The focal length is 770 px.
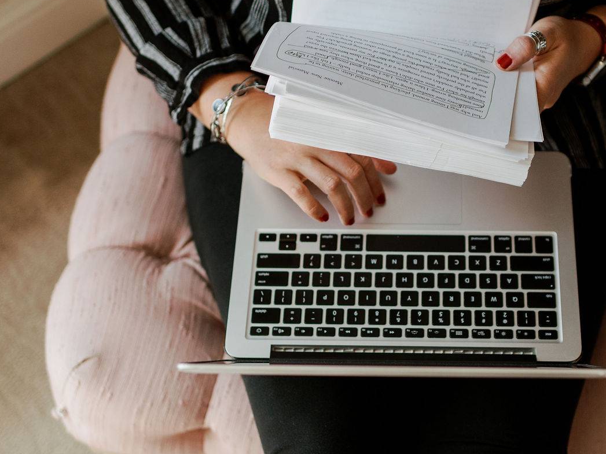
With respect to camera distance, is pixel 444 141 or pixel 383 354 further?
pixel 383 354

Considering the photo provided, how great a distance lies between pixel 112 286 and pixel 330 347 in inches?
13.0

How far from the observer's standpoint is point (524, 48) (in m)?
0.69

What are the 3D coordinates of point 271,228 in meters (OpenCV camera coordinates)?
(-0.03, 0.00, 0.83)

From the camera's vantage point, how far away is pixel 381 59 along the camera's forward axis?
0.68 metres

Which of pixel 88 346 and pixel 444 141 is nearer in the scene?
pixel 444 141

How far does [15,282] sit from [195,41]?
68cm

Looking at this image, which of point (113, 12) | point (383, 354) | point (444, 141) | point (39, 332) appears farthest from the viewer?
point (39, 332)

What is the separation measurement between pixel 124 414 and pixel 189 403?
73 mm

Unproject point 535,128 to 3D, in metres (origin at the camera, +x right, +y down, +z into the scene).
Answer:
(0.20, -0.09, 0.65)

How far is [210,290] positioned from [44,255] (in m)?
0.51

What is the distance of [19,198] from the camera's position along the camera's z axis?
1458mm

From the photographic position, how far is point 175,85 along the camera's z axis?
2.93 ft

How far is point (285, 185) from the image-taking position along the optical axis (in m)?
0.81

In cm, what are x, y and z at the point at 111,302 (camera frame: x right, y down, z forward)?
(-23, 9, 97)

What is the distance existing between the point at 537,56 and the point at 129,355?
0.58m

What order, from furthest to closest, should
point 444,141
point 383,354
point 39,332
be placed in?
point 39,332 → point 383,354 → point 444,141

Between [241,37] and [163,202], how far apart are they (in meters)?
0.25

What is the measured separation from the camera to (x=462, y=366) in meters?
0.73

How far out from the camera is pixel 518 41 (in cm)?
69

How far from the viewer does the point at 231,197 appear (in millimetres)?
907

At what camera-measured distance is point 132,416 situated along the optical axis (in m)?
0.94
